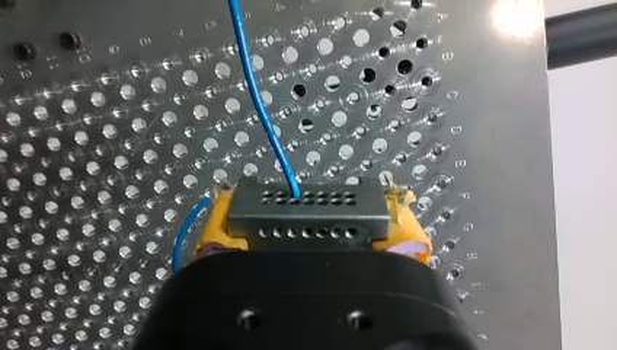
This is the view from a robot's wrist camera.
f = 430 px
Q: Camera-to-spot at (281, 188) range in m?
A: 0.129
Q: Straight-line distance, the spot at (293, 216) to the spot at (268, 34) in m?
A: 0.156
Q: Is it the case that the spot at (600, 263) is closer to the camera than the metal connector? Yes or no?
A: no
